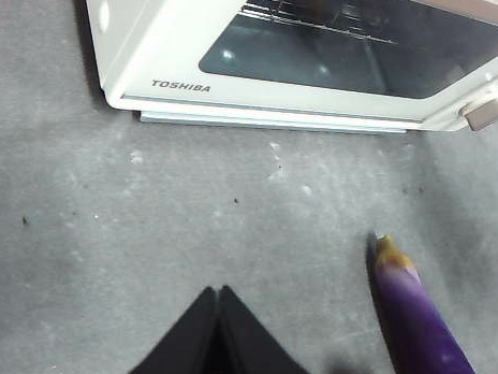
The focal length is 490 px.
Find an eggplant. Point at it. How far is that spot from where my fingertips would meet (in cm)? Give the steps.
Where the fingertips would meet: pixel (222, 299), depth ≈ 12.3 cm
Eggplant: pixel (436, 372), depth ≈ 34.8 cm
Ahead = object depth - fingertip depth = 34.8 - 12.3 = 22.5 cm
Right of the fingertips ≈ 15.3 cm
Down from the fingertips ≈ 10.5 cm
Total distance = √(ahead² + right² + down²) = √(22.5² + 15.3² + 10.5²) = 29.2 cm
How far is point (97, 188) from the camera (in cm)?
31.0
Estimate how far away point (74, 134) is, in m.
0.317
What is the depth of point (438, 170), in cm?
50.7
